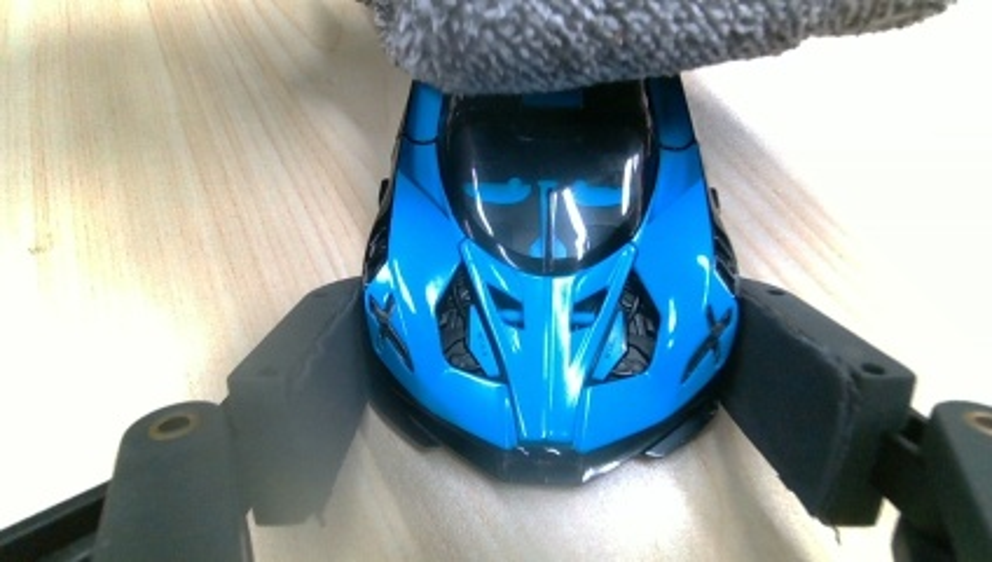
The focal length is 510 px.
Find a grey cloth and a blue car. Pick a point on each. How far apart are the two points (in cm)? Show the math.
Grey cloth: pixel (473, 45), depth ≈ 7.0 cm
Blue car: pixel (548, 277), depth ≈ 7.7 cm
Gap in the image plane ≈ 3.4 cm
Depth gap = 7.7 - 7.0 = 0.7 cm
Distance = sqrt(gap in the image plane^2 + depth gap^2) = sqrt(3.4^2 + 0.7^2) = 3.5 cm
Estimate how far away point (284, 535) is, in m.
0.085
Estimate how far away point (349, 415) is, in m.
0.081
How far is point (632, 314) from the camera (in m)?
0.077
